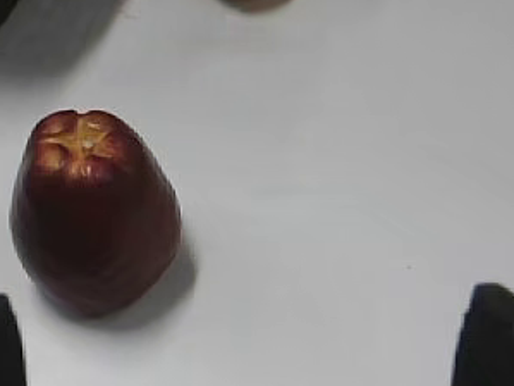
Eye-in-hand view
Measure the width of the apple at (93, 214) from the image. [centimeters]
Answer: Approx. 6.8 centimeters
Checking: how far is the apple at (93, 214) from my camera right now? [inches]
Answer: Approx. 12.8 inches
